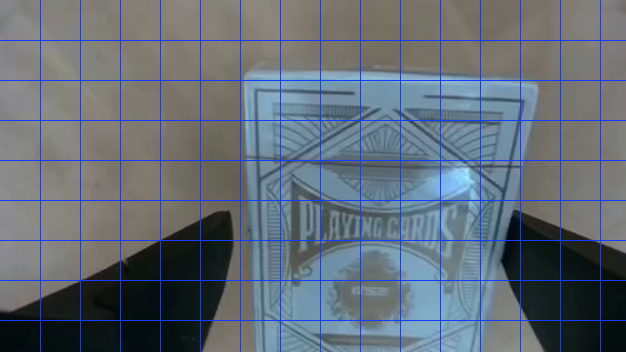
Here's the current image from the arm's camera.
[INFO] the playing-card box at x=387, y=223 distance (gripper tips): 2.1 centimetres
